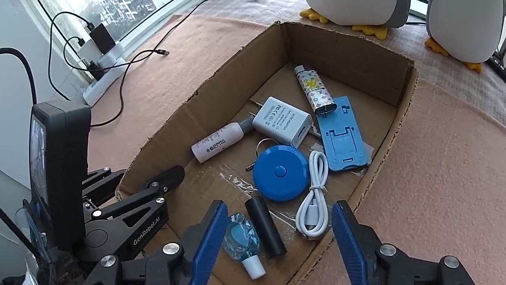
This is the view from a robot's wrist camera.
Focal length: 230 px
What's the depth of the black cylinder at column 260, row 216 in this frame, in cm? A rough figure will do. 17 centimeters
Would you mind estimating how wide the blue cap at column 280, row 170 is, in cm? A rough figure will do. 5 centimeters
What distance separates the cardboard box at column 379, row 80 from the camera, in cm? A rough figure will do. 22 centimeters
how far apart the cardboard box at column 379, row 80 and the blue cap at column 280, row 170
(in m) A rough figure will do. 0.14 meters
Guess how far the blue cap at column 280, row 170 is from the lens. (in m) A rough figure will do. 0.20 meters
